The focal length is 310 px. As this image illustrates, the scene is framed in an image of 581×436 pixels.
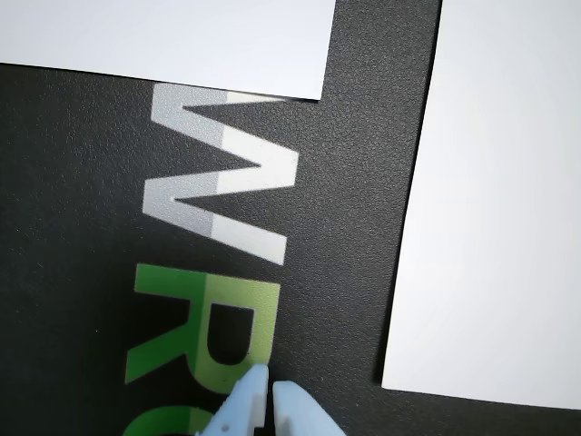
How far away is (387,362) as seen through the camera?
0.100 m

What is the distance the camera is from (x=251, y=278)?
0.098 metres

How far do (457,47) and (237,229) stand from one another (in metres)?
0.084

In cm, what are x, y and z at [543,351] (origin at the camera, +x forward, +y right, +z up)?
(9.9, 8.8, -3.6)

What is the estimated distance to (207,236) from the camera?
98 millimetres

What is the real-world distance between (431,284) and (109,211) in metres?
0.103

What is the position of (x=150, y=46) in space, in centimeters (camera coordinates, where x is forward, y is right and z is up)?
(9.3, -3.4, 5.6)

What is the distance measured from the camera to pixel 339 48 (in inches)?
3.70

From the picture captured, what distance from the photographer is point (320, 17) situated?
93mm

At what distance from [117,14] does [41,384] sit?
11.6cm

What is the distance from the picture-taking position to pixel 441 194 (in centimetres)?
9.7

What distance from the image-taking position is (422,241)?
0.098 meters

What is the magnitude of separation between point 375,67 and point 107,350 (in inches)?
4.70

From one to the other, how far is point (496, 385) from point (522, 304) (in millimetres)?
27

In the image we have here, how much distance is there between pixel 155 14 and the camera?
0.092 metres

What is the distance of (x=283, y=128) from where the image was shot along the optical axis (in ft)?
0.313

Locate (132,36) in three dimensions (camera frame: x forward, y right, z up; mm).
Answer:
(92, -39, 59)
